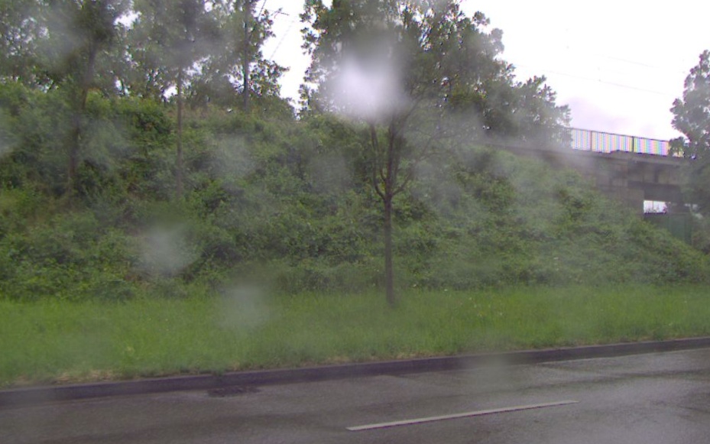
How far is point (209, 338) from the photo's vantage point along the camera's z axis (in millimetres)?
11096

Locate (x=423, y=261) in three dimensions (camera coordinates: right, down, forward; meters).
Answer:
(1.90, 1.06, 20.98)

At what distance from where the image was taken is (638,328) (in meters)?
14.3

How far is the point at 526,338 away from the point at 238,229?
8.30 m

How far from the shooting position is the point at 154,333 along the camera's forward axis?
36.8 ft

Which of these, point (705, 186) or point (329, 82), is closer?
point (329, 82)

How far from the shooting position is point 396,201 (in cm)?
2373

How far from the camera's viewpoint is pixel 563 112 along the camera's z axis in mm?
80796

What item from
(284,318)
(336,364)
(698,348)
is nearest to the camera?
(336,364)

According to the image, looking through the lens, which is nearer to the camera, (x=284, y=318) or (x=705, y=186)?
(x=284, y=318)

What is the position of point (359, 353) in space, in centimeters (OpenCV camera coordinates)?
(6, 183, 1089)

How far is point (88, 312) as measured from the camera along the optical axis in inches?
492

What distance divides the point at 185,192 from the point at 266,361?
38.1 ft

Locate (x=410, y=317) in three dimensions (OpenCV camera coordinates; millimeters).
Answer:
(1079, 1799, 14725)

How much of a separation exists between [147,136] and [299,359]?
14783 mm

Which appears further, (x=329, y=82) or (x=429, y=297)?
(x=429, y=297)

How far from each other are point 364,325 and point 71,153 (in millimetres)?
11691

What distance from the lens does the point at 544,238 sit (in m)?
25.4

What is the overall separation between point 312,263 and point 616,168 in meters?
26.1

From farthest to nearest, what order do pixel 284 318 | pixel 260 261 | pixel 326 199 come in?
pixel 326 199
pixel 260 261
pixel 284 318

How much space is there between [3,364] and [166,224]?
9941 mm

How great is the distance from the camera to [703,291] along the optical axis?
21337 mm

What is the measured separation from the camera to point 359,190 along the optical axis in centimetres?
2339
